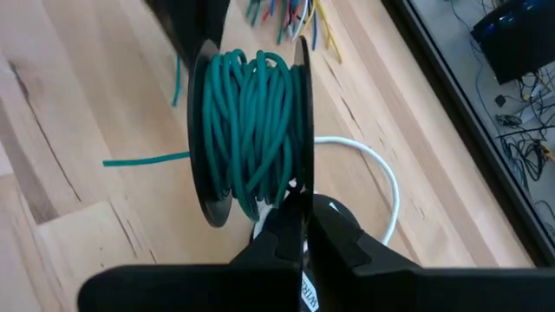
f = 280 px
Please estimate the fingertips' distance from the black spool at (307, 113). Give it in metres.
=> 0.038
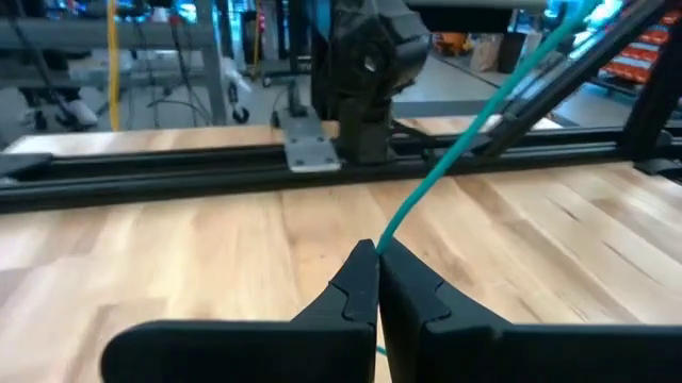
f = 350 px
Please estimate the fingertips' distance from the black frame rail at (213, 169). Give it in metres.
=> 0.303
